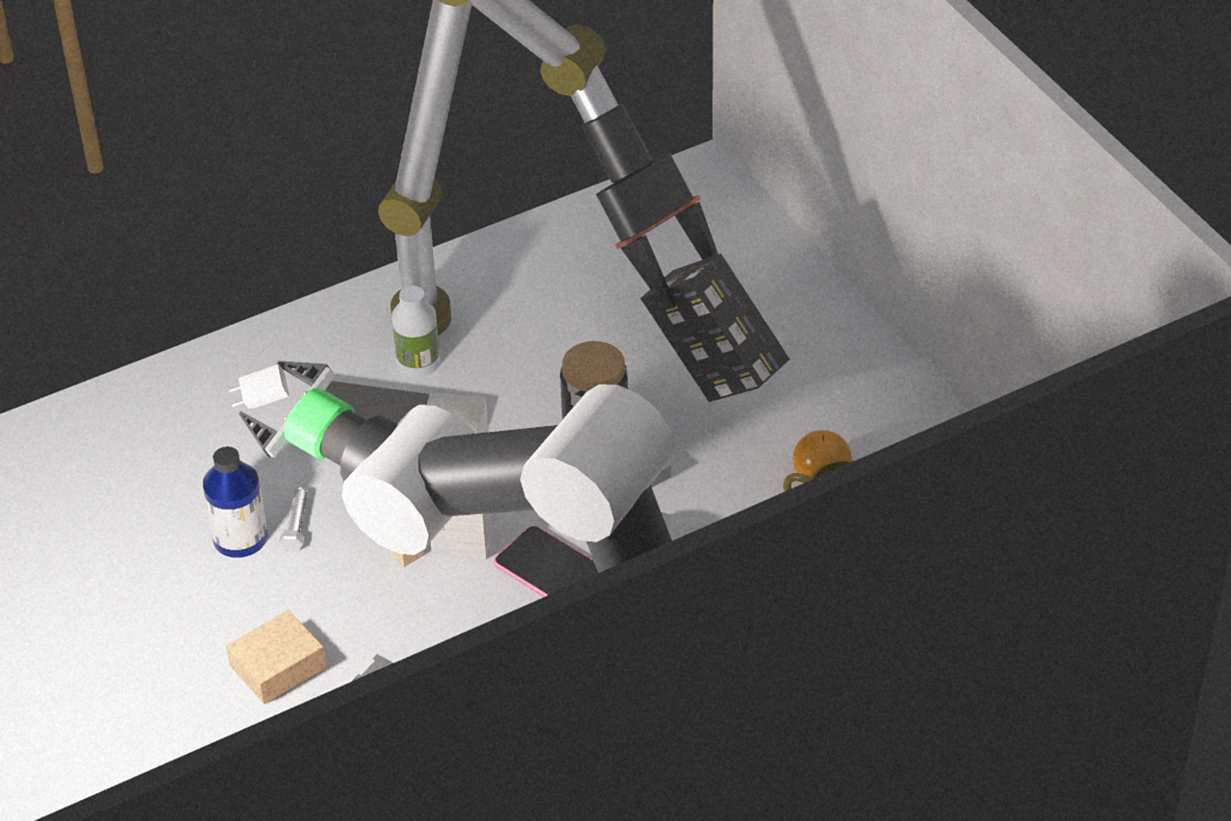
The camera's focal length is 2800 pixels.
The plug at (262, 386) is at a depth of 3.01 metres.
Looking through the camera, point (443, 10) is about 3.11 metres away.
The camera is separated from the bolt at (294, 524) by 3.27 metres.
Seen from the camera, the bottle at (234, 505) lies at a depth of 3.19 metres.
The range from the camera to point (314, 479) is 3.34 metres.
The Euclidean distance from the bottle at (234, 505) to the plug at (262, 386) measures 0.23 metres.
The distance from the camera to point (1025, 242) is 3.12 metres.
From the lens, the box at (276, 657) is about 3.10 metres away.
